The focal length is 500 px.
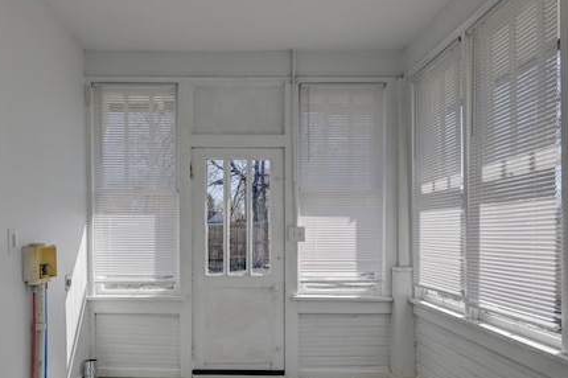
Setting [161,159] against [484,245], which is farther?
[161,159]

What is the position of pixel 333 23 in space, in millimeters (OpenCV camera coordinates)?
(402, -1362, 4239)

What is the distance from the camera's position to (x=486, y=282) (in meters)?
3.26

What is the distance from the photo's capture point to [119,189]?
4.63 m

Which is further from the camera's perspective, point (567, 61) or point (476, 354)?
point (476, 354)

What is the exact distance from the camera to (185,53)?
4.75m

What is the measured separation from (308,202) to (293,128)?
71 cm

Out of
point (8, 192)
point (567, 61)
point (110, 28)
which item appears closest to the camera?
point (567, 61)

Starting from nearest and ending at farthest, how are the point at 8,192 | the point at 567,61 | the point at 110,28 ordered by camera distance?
the point at 567,61, the point at 8,192, the point at 110,28

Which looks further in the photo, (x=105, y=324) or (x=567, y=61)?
(x=105, y=324)

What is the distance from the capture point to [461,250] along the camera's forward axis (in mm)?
3639

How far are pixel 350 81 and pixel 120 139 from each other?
2243 mm

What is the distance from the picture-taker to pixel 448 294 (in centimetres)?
385

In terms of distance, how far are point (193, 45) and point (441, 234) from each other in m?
2.74

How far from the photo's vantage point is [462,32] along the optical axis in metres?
3.71

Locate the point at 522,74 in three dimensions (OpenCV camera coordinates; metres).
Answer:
(1.36, -0.65, 2.98)

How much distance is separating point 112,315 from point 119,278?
0.36m

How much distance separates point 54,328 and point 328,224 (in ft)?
8.35

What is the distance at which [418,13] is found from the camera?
4.13 meters

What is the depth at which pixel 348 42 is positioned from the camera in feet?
15.3

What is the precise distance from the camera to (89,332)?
177 inches

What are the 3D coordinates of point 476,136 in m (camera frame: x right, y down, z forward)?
(1.30, -0.35, 3.49)

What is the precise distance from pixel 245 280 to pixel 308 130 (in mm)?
1550
